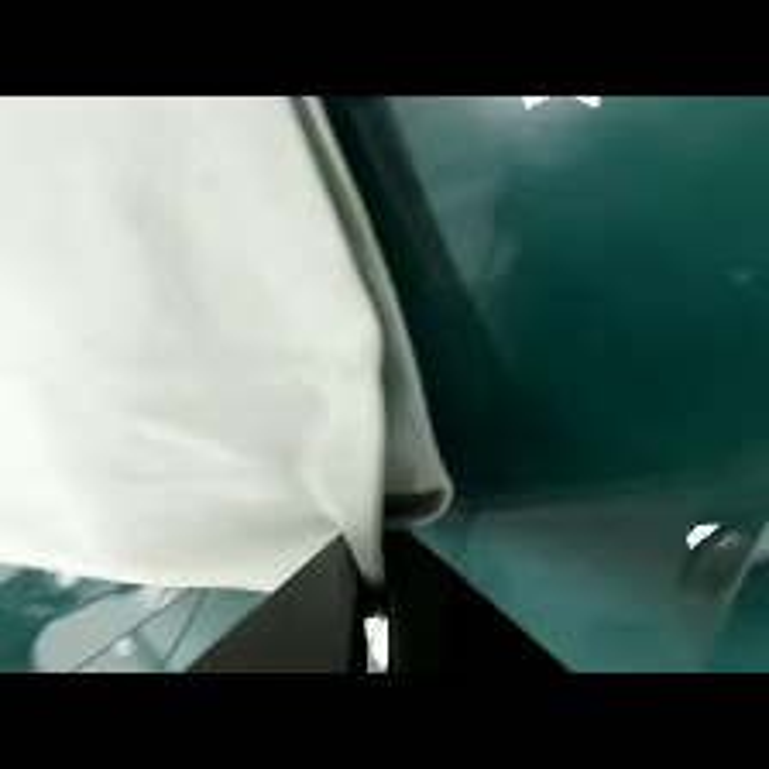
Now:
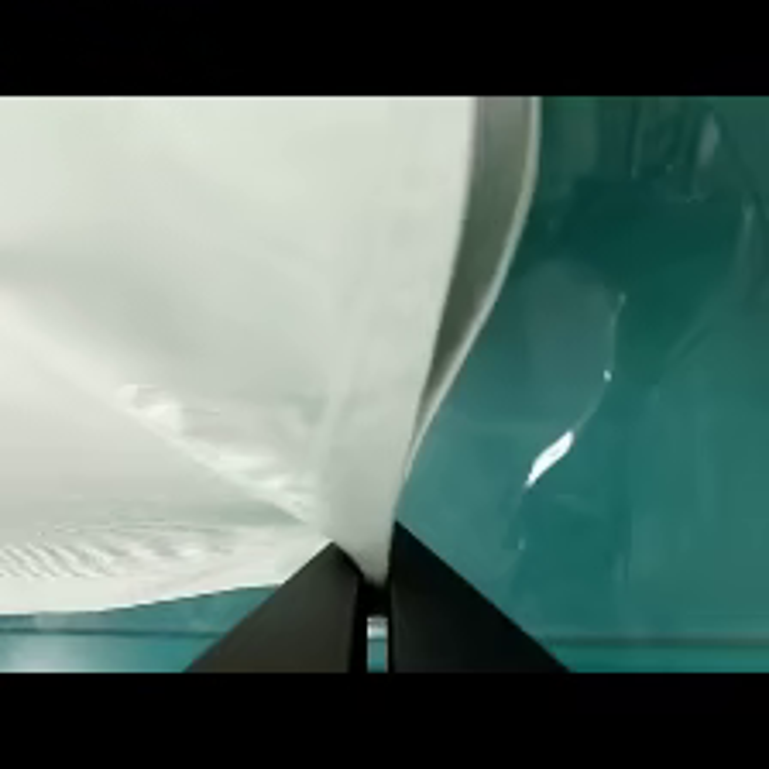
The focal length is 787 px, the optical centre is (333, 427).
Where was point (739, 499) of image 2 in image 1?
out of view
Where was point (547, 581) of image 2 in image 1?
out of view
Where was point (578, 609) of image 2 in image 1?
out of view
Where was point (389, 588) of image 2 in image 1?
on the gripper
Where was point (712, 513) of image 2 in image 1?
out of view
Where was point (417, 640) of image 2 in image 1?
on the gripper
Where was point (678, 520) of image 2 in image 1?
out of view
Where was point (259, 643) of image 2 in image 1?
on the gripper
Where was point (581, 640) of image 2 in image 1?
out of view
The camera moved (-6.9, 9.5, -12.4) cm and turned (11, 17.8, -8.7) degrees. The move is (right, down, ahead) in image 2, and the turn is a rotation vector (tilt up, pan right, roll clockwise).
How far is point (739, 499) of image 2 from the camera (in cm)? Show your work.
In image 1: out of view, so can't triangulate
Estimated depth ≈ 27.5 cm
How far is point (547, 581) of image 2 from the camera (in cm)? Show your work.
In image 1: out of view, so can't triangulate
Estimated depth ≈ 31.2 cm
